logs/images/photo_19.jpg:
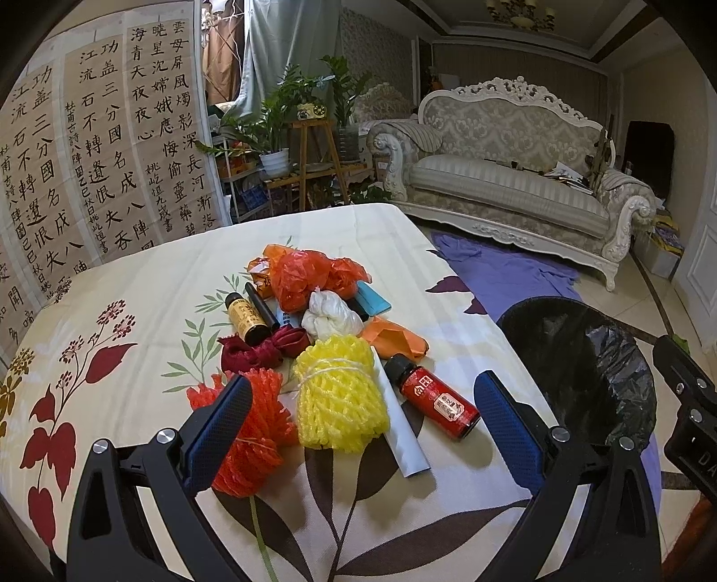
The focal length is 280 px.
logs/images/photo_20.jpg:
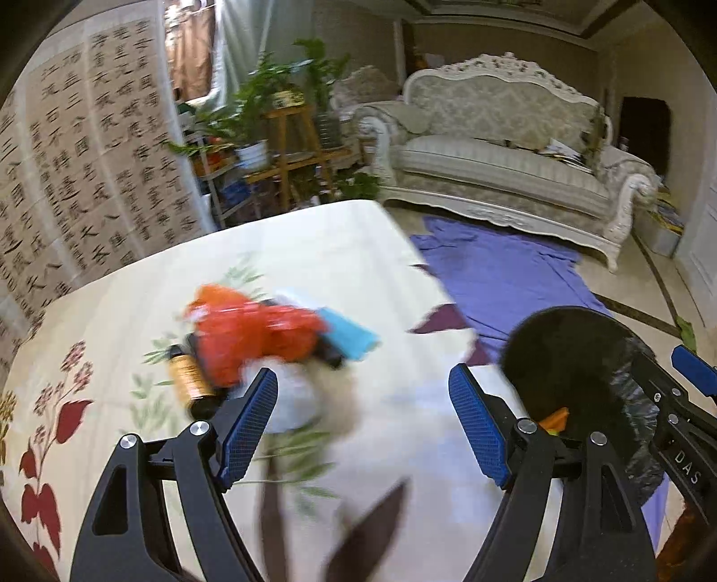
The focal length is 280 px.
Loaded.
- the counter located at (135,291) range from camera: 28 centimeters.
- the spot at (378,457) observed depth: 14 centimeters.
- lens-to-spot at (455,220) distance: 157 centimeters.
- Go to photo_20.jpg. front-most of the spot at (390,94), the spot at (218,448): The spot at (218,448).
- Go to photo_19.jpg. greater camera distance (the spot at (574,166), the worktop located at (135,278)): The spot at (574,166).
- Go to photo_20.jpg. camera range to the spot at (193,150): 86 centimeters.
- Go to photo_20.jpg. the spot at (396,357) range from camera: 18 centimeters.
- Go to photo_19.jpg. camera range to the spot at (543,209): 122 centimeters.
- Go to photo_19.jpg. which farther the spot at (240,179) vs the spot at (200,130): The spot at (240,179).
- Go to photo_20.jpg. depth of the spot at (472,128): 158 centimeters.
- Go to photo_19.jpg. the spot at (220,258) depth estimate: 35 centimeters.
